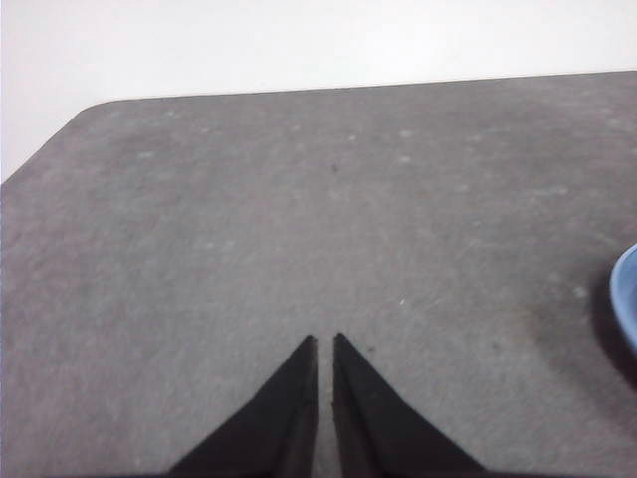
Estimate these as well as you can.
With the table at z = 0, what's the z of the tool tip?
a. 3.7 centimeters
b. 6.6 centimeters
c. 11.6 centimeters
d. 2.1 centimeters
c
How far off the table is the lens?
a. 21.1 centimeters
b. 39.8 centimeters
a
